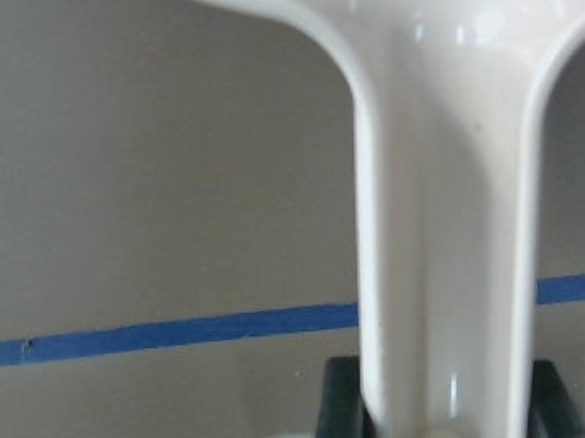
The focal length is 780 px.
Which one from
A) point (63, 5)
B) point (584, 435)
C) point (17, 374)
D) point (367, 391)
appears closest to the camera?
point (584, 435)

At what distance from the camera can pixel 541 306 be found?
22.4 centimetres

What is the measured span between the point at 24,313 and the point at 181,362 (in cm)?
4.6

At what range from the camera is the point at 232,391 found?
242 millimetres

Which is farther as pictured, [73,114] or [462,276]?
[73,114]

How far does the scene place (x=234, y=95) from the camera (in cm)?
20.2

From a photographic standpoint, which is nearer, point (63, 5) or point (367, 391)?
point (367, 391)

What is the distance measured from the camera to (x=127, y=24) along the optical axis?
0.644ft

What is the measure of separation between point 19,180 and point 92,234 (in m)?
0.023

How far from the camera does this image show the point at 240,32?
19.5cm

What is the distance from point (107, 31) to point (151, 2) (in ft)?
0.044

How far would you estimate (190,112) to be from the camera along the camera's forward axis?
205 mm

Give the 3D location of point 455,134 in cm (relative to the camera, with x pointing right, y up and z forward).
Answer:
(3.0, 1.5, 14.0)

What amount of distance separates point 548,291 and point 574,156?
42mm

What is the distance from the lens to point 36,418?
0.251 meters

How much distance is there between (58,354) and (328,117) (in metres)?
0.109

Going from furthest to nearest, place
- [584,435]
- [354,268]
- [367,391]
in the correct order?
[354,268]
[367,391]
[584,435]

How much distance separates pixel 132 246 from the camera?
0.731 ft

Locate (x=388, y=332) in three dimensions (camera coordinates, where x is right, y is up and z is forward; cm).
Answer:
(1.7, -2.0, 13.8)

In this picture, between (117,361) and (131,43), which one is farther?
(117,361)

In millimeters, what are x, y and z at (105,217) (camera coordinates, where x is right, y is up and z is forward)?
(-50, 0, 219)

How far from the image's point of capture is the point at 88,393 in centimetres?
24.5

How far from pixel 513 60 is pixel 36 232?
0.142 metres
